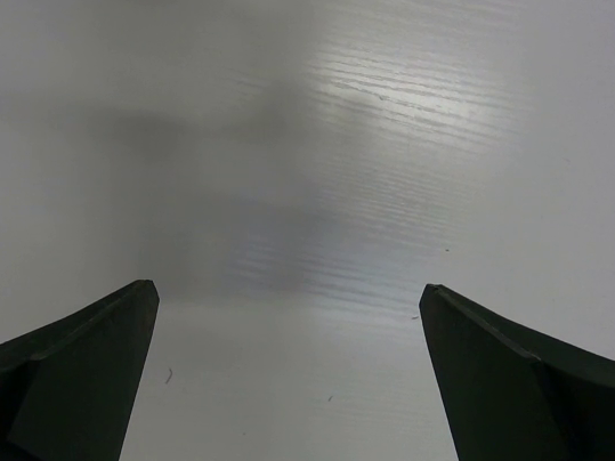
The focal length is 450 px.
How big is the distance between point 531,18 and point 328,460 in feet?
0.834

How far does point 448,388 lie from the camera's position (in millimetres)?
125

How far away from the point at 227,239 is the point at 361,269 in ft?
0.223

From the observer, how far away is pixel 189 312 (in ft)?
0.757

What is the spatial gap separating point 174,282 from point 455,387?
5.94 inches

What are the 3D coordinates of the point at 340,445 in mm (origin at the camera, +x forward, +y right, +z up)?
(265, 19, -127)

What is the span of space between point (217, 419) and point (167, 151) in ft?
0.506

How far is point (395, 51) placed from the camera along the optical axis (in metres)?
0.192

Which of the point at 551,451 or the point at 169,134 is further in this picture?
the point at 169,134

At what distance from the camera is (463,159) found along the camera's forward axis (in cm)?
20.9

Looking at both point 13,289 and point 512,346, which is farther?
point 13,289

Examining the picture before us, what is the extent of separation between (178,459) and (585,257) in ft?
0.830

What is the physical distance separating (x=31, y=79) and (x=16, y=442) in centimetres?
17.0

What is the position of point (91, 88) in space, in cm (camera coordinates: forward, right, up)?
(19.1, -9.4, 6.2)

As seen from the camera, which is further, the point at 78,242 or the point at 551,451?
the point at 78,242

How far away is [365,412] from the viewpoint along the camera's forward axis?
257mm

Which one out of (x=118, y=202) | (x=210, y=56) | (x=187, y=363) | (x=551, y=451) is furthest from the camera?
(x=187, y=363)

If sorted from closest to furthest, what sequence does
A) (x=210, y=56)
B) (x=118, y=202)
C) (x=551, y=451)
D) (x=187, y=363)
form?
(x=551, y=451) → (x=210, y=56) → (x=118, y=202) → (x=187, y=363)

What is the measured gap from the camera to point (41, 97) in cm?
19.2

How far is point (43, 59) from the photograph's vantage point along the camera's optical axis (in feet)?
0.611

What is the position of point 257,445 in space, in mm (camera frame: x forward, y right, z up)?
(263, -30, -127)

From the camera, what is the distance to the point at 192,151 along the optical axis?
0.203 meters

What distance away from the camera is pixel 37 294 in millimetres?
224
